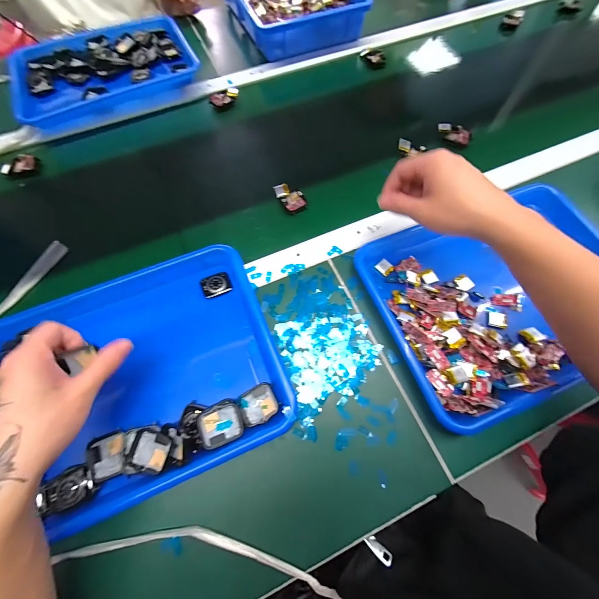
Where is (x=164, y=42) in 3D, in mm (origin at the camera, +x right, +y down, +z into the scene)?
(-275, -525, 551)

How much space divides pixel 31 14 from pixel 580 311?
43.68 inches

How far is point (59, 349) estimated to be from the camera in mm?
244

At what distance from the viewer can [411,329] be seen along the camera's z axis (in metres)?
0.320

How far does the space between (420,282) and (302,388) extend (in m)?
0.207

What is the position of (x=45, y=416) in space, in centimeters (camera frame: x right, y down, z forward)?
(-19.4, 8.9, 20.7)

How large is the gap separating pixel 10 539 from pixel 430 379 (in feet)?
1.255

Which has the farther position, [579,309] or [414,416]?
[414,416]

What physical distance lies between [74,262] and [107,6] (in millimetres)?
662

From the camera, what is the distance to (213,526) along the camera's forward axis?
0.272m

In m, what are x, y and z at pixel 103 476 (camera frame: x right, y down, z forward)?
(-0.204, 0.184, 0.282)

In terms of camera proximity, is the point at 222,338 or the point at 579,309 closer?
the point at 579,309

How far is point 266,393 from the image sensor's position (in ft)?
1.020

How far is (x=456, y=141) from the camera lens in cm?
46.5

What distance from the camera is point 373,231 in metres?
0.405

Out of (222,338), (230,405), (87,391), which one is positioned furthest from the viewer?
(222,338)

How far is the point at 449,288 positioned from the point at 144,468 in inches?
16.27

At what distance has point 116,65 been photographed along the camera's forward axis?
1.682 ft

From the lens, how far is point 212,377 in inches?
17.35

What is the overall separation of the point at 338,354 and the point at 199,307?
0.220 metres

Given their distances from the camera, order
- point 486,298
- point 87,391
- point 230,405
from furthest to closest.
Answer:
1. point 486,298
2. point 230,405
3. point 87,391

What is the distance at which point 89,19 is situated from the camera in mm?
626

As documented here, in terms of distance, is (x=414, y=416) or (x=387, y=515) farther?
(x=414, y=416)
